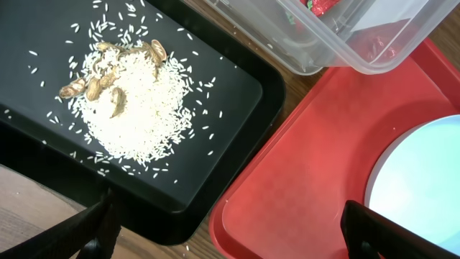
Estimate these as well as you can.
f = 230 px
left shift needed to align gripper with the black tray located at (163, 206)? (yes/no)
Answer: Yes.
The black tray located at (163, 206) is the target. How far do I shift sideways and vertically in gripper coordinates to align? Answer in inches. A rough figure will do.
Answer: Left: 3 in, then down: 4 in.
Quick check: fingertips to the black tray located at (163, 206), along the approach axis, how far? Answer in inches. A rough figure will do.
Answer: 4 in.
